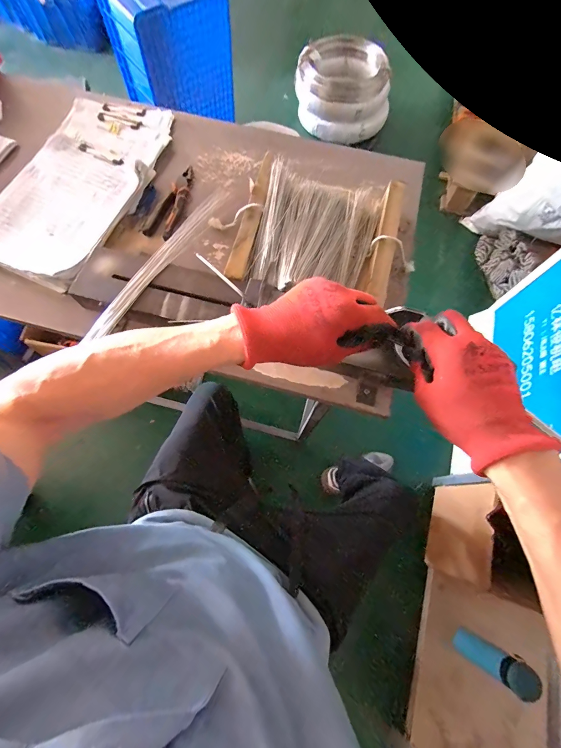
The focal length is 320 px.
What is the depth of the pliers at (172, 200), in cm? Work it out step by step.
Edge pixels: (192, 167), (143, 234)
Real size parallel to the image plane ~ 16.8 cm
Apparent size = sqrt((192 - 143)**2 + (234 - 167)**2) = 83 px
Depth = focal length * real size / apparent size = 320 * 16.8 / 83 = 64.8 cm
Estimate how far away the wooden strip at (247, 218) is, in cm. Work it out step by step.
Edge pixels: (270, 152), (232, 281)
Real size parallel to the image plane ~ 24.0 cm
Apparent size = sqrt((270 - 232)**2 + (281 - 152)**2) = 134 px
Depth = focal length * real size / apparent size = 320 * 24.0 / 134 = 57.3 cm
